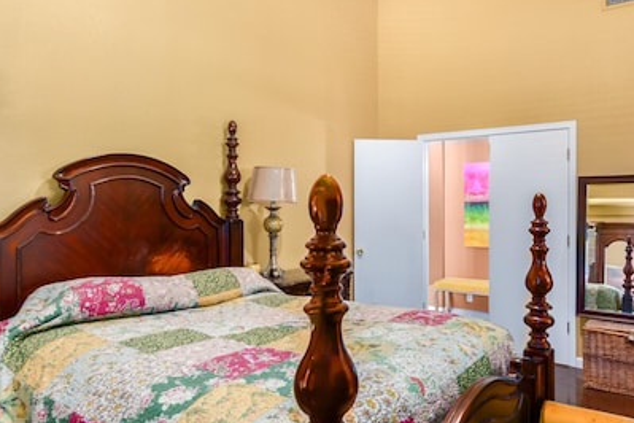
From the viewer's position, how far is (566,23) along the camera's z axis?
3.76 metres

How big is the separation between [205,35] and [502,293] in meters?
3.08

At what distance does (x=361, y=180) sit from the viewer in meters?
4.57

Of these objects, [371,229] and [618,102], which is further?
[371,229]

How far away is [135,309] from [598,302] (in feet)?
10.4

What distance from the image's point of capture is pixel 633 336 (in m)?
3.12

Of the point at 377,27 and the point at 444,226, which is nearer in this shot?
the point at 377,27

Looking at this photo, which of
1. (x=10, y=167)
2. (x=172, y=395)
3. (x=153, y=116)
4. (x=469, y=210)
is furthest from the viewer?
(x=469, y=210)

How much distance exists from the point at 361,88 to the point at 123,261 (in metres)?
2.75

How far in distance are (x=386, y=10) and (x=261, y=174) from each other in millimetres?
2492

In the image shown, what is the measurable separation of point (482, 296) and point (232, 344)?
4011mm

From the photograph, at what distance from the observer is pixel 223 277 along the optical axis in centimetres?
290

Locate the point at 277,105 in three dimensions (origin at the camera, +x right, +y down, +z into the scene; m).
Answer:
(-0.29, -0.82, 3.87)

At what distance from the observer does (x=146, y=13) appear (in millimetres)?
3103

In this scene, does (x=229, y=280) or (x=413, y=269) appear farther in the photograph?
(x=413, y=269)

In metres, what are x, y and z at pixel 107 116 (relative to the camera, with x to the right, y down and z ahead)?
(-1.16, -0.54, 2.96)

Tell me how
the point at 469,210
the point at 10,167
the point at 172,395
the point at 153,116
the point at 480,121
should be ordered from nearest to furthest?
the point at 172,395
the point at 10,167
the point at 153,116
the point at 480,121
the point at 469,210

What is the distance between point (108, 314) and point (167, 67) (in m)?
1.60

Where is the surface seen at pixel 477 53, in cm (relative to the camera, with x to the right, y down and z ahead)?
(145, -142, 425)

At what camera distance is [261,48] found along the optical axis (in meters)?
3.76

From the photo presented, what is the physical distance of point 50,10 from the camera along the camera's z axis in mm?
2718

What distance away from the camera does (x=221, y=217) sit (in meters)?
3.46

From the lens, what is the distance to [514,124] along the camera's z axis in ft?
13.2
